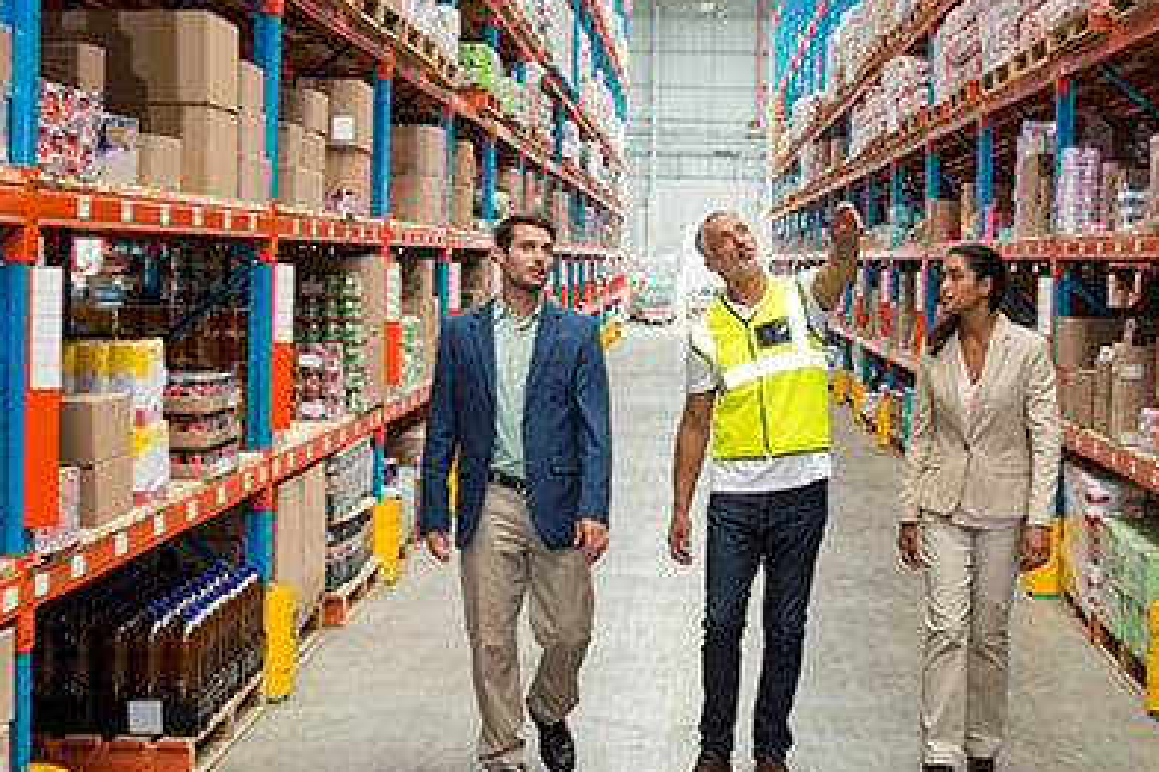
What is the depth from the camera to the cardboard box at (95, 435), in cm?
493.0
